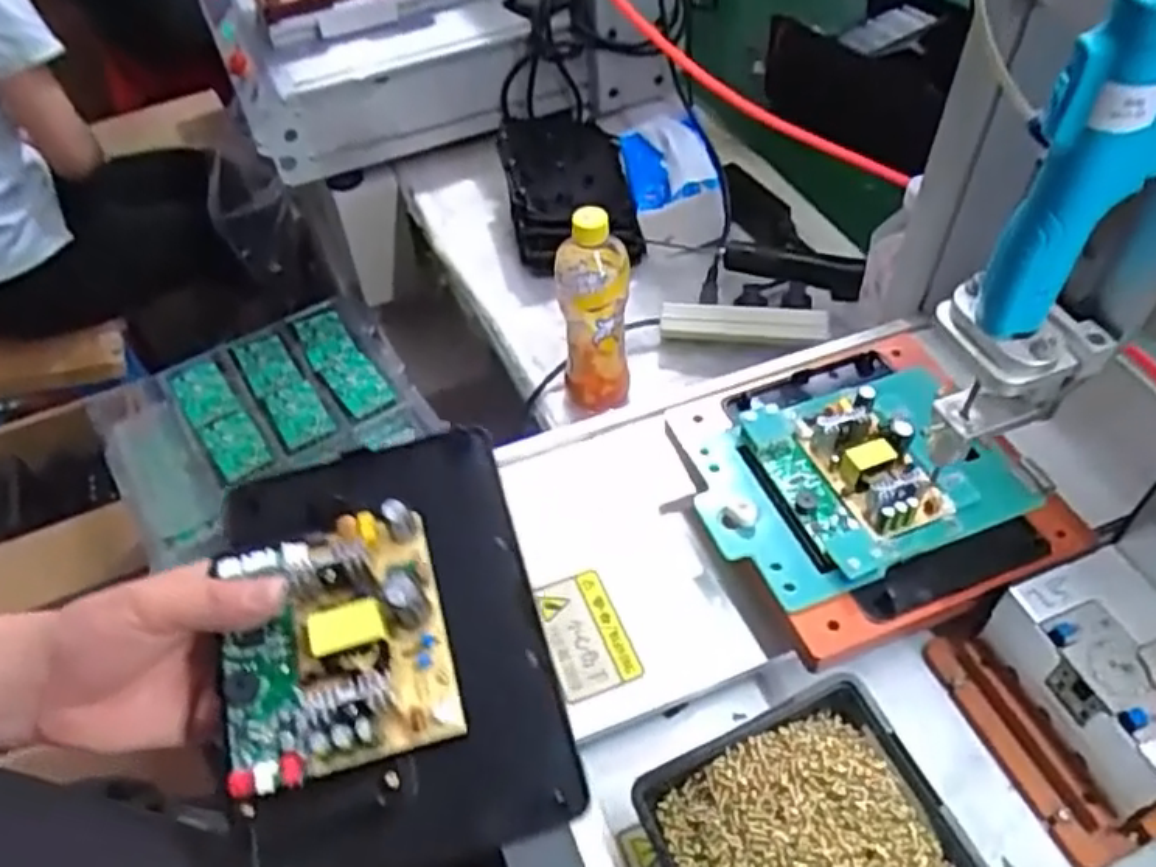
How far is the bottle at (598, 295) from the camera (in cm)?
82.2
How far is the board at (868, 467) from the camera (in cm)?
55.7
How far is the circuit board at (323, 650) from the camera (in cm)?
36.2
